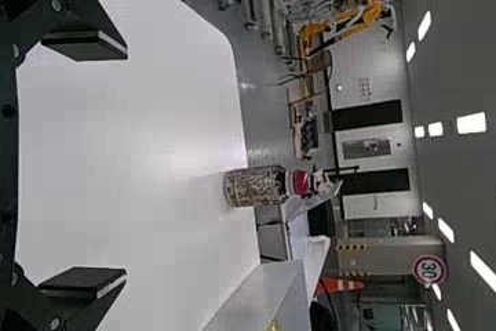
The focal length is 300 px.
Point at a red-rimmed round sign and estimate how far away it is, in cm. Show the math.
Location: (430, 269)
Opposite edges: (414, 270), (445, 270)
Size in pixels = 445 - 414 = 31 px
Actual size ≈ 42.4 cm
Depth = focal length * actual size / size in pixels = 300 * 42.4 / 31 = 410.3 cm
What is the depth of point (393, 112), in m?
7.81
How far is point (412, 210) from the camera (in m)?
8.11
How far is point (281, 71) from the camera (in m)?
4.49
